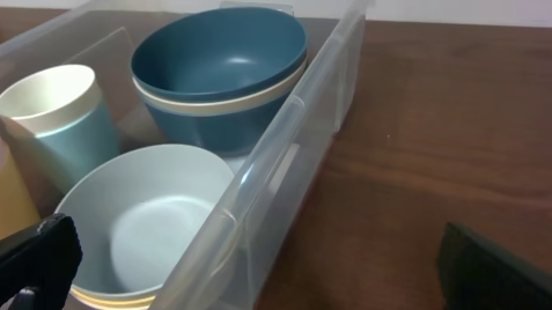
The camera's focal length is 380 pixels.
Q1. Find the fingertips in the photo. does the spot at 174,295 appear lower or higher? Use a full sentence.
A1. The spot at 174,295 is lower in the photo.

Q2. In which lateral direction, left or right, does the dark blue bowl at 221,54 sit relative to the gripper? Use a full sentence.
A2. Horizontally, the dark blue bowl at 221,54 is offset from the gripper to the left.

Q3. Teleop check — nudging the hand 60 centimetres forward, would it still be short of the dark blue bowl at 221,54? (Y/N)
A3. N

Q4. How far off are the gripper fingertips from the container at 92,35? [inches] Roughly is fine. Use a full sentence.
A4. The gap from the gripper tips to the container at 92,35 is around 14 inches.

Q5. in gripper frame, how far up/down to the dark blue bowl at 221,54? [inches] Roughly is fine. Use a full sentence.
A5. In the gripper's own frame, the vertical correction needed to align with the dark blue bowl at 221,54 is 2 inches down.

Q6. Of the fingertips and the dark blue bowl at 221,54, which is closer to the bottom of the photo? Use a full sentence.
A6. The fingertips are nearer the bottom of the photo than the dark blue bowl at 221,54.

